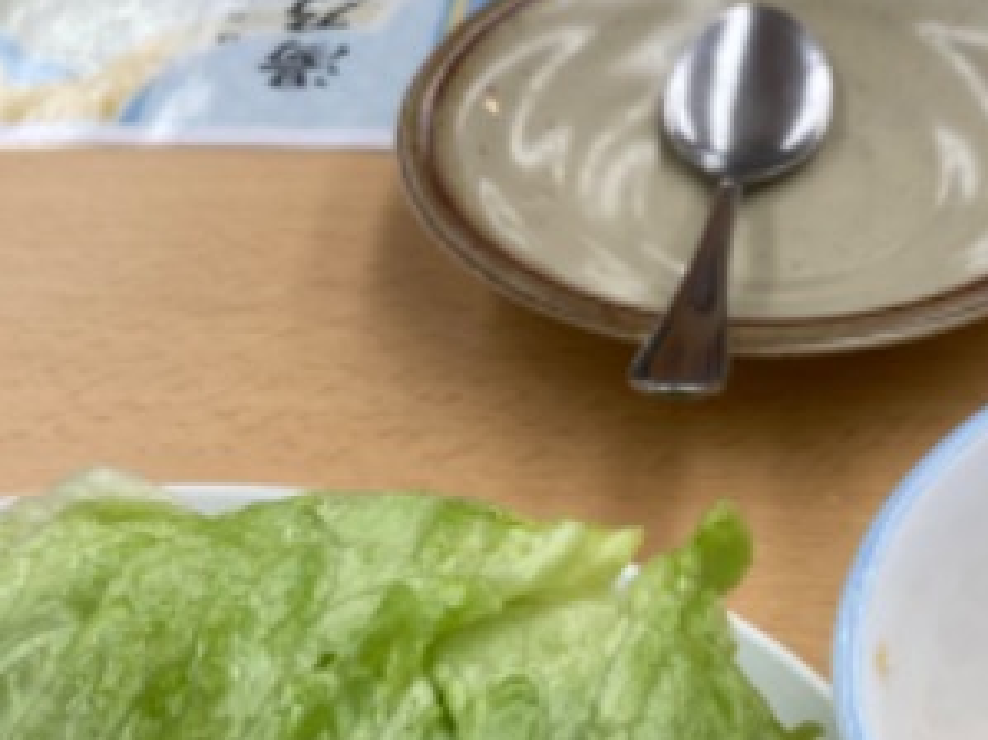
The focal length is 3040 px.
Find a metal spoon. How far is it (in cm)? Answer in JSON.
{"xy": [738, 147], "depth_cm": 62.7}
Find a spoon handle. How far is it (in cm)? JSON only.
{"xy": [695, 315], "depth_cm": 57.4}
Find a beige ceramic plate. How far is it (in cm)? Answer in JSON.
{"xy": [834, 239], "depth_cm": 61.7}
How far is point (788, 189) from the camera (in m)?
0.628
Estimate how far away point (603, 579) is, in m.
0.458
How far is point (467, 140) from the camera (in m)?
0.625
